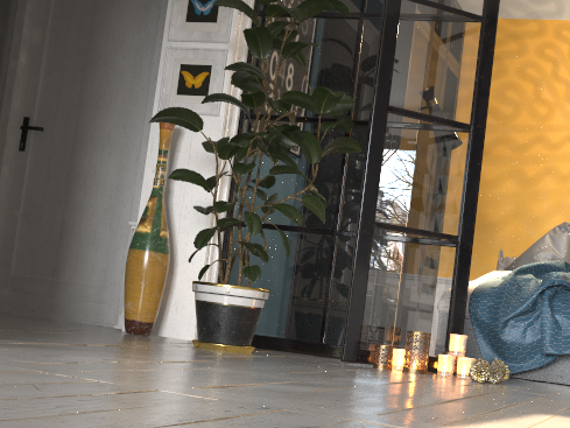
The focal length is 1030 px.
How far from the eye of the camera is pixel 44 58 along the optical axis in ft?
20.9

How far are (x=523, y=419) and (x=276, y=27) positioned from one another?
109 inches

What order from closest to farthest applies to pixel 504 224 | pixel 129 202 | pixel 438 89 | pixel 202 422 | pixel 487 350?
pixel 202 422, pixel 438 89, pixel 487 350, pixel 129 202, pixel 504 224

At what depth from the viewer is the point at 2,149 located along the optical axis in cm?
627

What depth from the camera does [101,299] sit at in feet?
19.6

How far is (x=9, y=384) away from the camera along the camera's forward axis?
7.07 feet

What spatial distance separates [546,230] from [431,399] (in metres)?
4.71

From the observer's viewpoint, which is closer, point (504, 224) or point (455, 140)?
point (455, 140)

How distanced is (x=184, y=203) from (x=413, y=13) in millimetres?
1550

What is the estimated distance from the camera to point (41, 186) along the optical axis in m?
6.24

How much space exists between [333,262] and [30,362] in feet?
8.78

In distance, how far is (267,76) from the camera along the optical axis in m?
5.56

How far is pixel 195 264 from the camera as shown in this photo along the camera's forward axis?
540cm

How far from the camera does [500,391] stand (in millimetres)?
4031

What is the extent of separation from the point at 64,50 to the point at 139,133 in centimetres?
76

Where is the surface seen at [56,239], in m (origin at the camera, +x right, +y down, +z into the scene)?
(-1.33, 0.15, 6.16)

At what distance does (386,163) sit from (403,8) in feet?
2.47

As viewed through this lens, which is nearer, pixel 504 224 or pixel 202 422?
pixel 202 422

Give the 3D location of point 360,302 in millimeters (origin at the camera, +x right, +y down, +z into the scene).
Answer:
(352, 410, 4758)

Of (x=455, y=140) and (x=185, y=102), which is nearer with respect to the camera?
(x=455, y=140)

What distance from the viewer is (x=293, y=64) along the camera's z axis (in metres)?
5.51

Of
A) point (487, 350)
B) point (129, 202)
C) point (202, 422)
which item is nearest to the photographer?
point (202, 422)

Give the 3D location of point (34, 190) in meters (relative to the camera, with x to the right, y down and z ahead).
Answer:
(-1.48, -0.14, 6.26)
